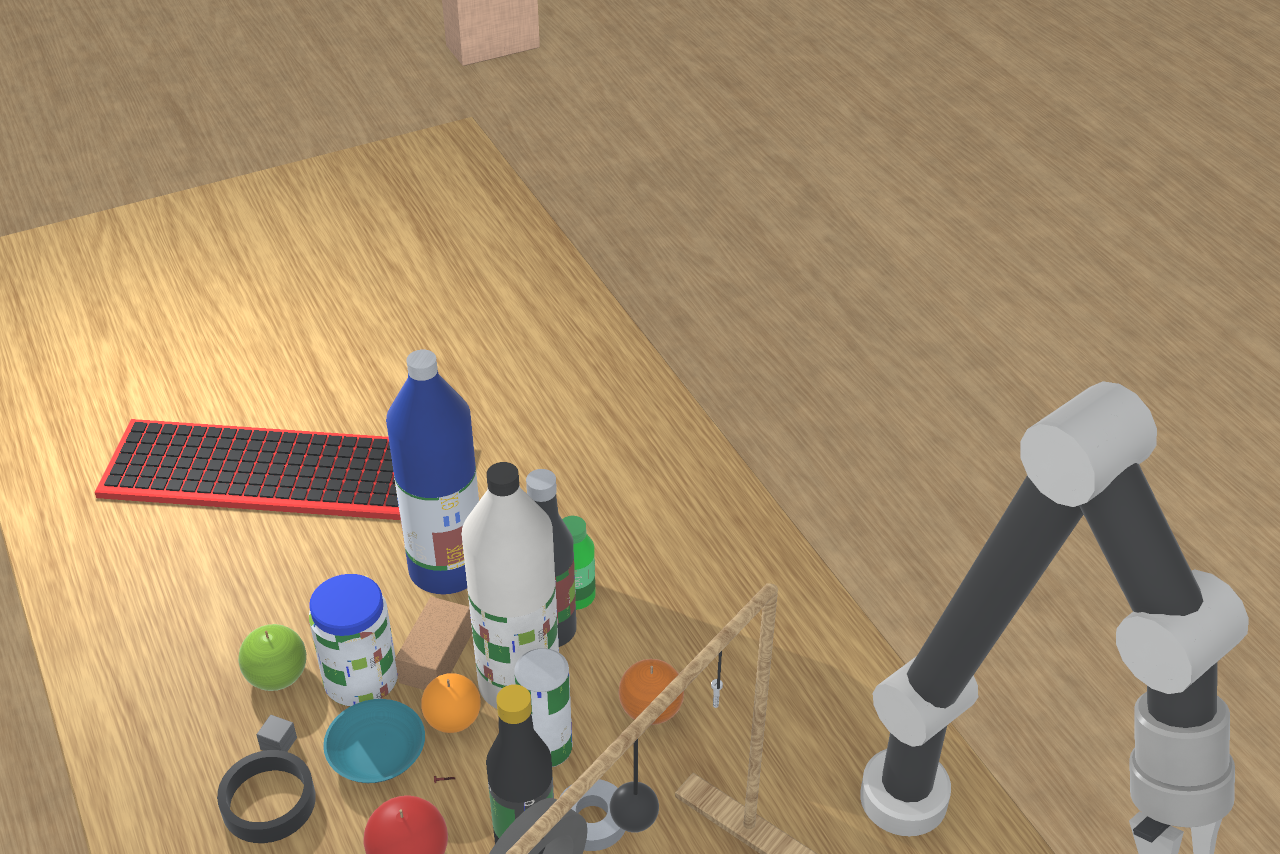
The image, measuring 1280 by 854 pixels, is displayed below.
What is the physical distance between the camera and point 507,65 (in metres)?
4.119

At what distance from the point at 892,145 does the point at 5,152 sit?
7.192ft

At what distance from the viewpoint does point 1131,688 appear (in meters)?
2.609

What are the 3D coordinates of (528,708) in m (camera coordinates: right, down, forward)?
(-0.098, 0.246, 1.350)

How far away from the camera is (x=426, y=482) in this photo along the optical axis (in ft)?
5.319

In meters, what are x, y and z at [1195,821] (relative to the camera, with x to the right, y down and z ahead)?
(0.426, 0.303, 1.184)

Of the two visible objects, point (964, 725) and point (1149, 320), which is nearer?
point (964, 725)

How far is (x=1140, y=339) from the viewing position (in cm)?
328.7

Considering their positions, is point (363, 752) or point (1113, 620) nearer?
point (363, 752)

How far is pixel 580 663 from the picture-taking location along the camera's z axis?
65.78 inches

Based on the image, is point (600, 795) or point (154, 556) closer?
point (600, 795)

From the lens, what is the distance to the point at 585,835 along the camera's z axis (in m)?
1.184

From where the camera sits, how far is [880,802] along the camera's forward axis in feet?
4.930

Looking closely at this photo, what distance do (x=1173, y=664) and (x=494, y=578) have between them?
63.6cm

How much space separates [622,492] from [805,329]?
1522mm

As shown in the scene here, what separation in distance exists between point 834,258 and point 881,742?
203.5 centimetres

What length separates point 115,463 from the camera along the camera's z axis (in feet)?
6.149
